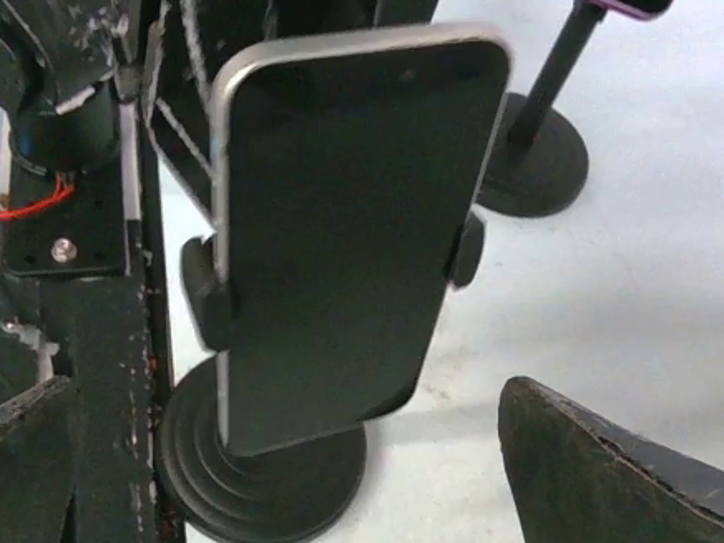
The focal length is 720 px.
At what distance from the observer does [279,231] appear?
176 millimetres

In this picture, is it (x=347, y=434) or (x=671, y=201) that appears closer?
(x=347, y=434)

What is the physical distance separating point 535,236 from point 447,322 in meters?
0.102

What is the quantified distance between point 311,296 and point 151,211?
0.987 feet

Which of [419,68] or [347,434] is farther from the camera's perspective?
[347,434]

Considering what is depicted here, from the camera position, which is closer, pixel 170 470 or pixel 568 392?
pixel 170 470

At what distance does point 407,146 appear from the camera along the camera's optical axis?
0.175 meters

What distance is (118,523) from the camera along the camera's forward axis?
0.342 metres

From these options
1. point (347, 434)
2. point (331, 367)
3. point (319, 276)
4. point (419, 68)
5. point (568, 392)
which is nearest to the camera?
point (419, 68)

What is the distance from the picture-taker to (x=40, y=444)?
11.9 centimetres

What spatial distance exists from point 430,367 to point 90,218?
8.96 inches

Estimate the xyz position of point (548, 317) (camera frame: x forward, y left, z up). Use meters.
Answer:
(0.471, -0.118, -0.030)

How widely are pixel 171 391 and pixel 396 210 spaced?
0.797 feet

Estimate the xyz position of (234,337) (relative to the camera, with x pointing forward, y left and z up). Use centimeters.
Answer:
(19.4, 3.5, -1.8)

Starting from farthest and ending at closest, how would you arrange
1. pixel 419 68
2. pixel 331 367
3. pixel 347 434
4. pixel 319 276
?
pixel 347 434
pixel 331 367
pixel 319 276
pixel 419 68

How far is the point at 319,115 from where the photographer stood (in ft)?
0.518

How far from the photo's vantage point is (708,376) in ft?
1.547

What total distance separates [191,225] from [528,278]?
0.735 feet

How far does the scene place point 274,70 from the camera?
0.146 m

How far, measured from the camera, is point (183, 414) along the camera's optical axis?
0.371 metres

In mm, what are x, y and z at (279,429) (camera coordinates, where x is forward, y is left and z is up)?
(233, 28, -52)

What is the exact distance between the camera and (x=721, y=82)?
2.131 ft

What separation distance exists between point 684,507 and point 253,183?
110 mm
